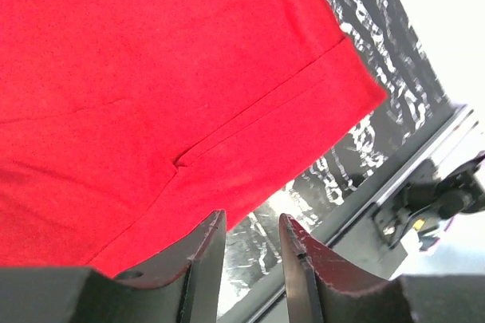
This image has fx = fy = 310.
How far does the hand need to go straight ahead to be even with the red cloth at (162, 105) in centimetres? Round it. 23 centimetres
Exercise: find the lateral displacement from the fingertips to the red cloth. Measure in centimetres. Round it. 11 centimetres to the left
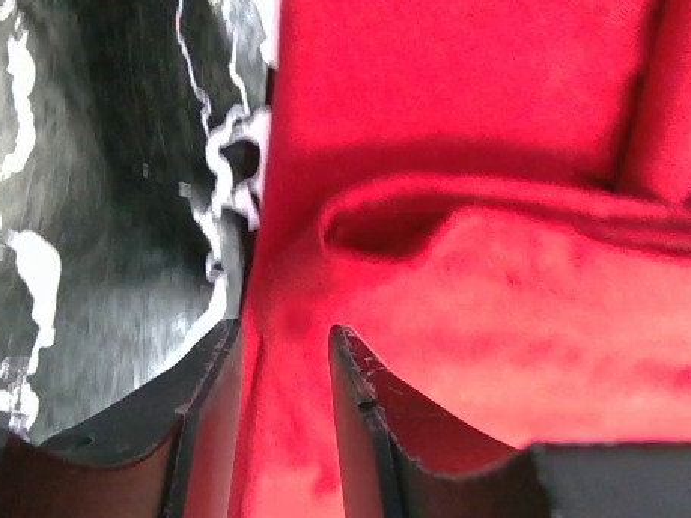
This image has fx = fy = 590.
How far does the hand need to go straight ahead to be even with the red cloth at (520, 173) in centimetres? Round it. 3 centimetres
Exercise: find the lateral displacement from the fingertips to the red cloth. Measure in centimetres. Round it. 6 centimetres to the right
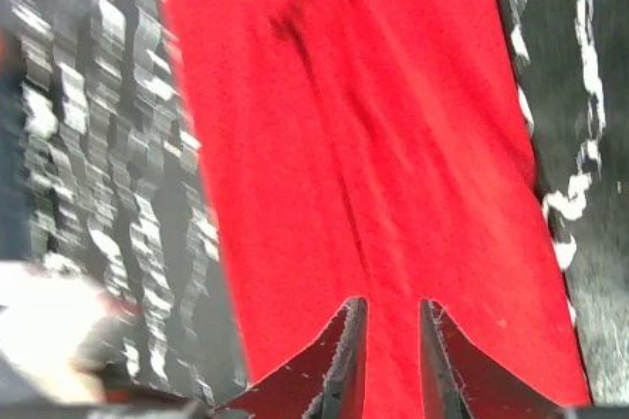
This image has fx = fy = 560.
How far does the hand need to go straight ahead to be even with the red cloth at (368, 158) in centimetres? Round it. 19 centimetres
